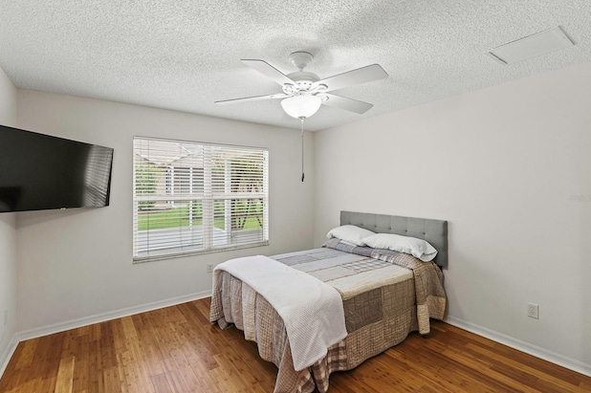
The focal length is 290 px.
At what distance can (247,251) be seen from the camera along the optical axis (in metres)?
4.26

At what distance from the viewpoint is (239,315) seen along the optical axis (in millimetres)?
2726

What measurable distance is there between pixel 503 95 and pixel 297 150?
9.28ft

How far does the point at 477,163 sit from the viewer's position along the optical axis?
9.40 feet

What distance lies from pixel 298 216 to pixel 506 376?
321 cm

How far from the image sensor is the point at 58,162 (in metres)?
2.60

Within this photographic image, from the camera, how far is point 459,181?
301 cm

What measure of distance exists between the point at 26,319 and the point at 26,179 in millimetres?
1487

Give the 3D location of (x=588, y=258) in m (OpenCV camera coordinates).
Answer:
(2.30, 0.49, 2.22)

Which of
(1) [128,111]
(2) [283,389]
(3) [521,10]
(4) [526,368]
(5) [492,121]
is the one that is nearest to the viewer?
(3) [521,10]

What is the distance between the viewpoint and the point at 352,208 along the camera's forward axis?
4229 millimetres

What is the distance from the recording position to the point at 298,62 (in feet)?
6.93

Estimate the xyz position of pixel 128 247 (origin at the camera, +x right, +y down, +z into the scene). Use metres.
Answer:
(-1.94, 0.59, 3.35)

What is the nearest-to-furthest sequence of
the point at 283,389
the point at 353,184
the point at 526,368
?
the point at 283,389, the point at 526,368, the point at 353,184

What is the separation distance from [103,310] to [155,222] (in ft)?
3.56

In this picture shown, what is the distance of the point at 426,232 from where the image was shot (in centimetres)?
323

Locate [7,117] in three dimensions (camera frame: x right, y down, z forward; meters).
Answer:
(-2.48, -0.68, 2.49)

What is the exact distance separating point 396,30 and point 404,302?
228cm

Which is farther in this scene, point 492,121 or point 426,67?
point 492,121

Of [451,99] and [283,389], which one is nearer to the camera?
[283,389]

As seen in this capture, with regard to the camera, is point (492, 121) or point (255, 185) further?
point (255, 185)

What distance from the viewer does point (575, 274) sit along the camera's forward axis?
89.6 inches

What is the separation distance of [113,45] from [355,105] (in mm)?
1864
